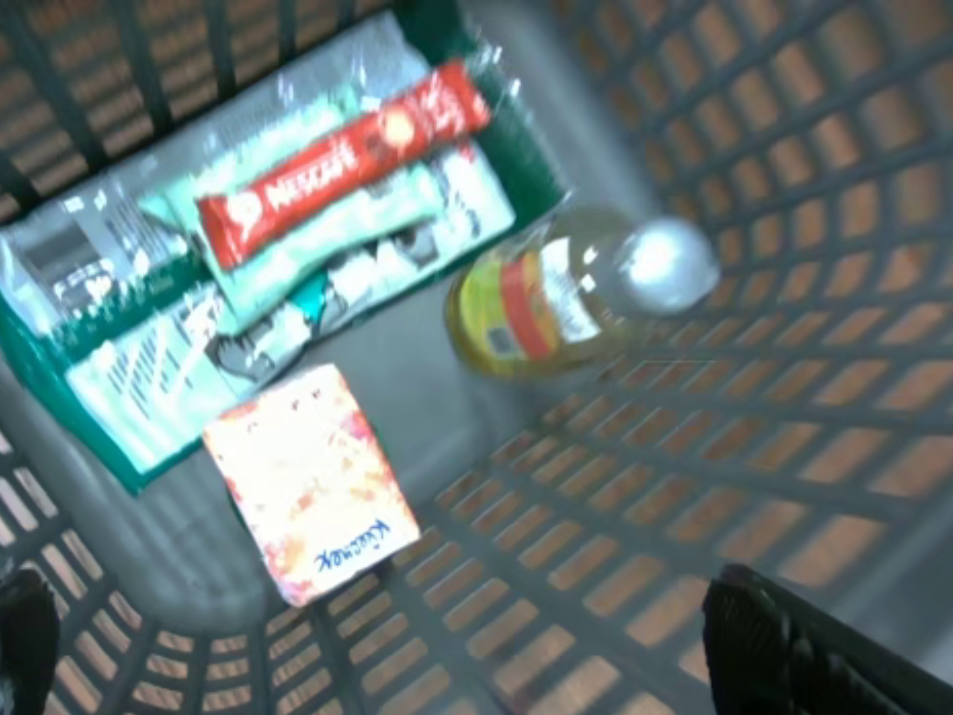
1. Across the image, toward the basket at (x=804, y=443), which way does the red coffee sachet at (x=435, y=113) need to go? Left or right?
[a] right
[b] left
a
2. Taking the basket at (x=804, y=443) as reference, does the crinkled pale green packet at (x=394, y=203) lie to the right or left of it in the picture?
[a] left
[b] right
a
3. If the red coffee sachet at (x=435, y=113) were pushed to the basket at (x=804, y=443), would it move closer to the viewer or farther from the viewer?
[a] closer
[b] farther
a
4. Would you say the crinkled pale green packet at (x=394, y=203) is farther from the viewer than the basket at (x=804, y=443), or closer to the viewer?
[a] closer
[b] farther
b
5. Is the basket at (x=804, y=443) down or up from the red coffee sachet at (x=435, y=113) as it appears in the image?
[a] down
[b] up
a
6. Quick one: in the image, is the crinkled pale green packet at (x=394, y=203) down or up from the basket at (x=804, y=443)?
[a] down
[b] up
b
